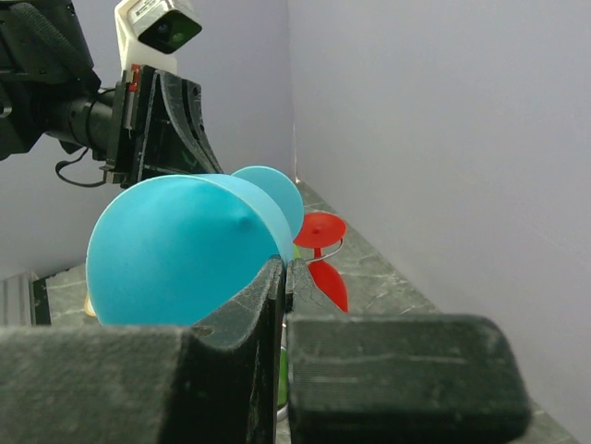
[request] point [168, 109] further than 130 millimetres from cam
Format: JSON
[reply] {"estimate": true}
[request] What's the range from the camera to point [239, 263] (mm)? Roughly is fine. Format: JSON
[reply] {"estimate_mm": 198}
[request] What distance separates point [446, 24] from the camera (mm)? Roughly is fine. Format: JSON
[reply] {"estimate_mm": 519}
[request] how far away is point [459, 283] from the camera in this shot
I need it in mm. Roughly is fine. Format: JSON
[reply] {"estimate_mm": 686}
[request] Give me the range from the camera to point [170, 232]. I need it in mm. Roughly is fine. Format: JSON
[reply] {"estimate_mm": 179}
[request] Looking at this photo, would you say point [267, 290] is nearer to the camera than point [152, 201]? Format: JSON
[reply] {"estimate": true}
